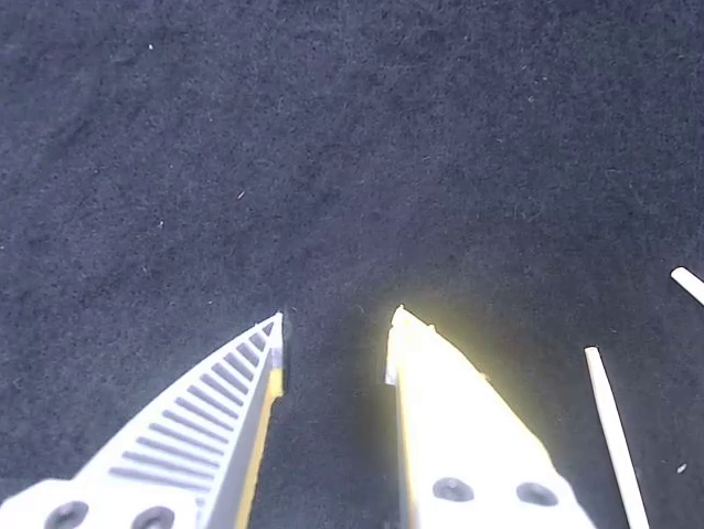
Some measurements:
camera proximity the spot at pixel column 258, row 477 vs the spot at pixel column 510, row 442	The spot at pixel column 510, row 442
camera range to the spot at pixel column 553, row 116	0.169 meters
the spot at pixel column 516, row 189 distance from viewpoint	0.168 meters
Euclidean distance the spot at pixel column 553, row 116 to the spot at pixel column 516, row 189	0.028 meters
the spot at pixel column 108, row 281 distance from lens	0.154 meters
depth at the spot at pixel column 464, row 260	0.165 meters
